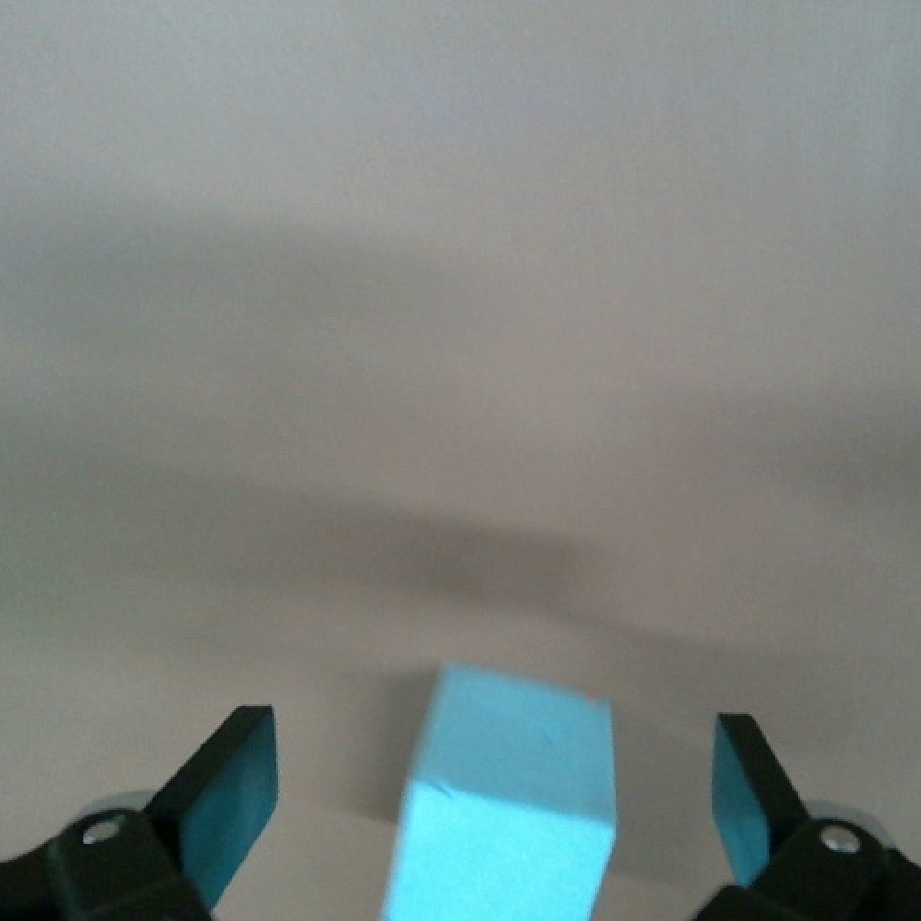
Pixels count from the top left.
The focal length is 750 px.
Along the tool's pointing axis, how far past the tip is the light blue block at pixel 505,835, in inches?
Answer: 0.4 in
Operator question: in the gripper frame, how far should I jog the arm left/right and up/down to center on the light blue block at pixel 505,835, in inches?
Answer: right 0.1 in, down 1.0 in
